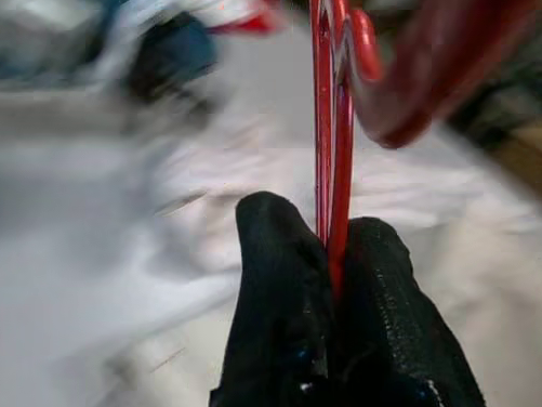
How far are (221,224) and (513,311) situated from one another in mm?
253

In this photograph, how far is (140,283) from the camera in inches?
13.99

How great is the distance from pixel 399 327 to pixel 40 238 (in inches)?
14.11

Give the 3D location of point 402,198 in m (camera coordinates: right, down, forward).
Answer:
(0.157, -0.006, 0.520)

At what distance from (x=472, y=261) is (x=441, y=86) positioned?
0.885 ft

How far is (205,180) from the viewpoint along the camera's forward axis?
0.457m

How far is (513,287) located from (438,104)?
265 millimetres

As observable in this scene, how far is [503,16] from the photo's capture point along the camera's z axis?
5.6 centimetres

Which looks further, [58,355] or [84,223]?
[84,223]

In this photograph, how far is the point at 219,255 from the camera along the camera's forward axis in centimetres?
39.4

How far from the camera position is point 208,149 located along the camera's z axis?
1.612ft

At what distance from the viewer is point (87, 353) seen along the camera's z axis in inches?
12.02

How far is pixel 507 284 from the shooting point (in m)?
0.284

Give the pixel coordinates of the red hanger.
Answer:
(328, 103)

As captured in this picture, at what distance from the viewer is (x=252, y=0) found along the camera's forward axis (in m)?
0.786

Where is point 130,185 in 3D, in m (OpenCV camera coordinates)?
(-0.133, -0.017, 0.424)

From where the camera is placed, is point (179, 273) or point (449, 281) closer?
point (449, 281)

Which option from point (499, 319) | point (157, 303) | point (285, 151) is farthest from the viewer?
point (285, 151)
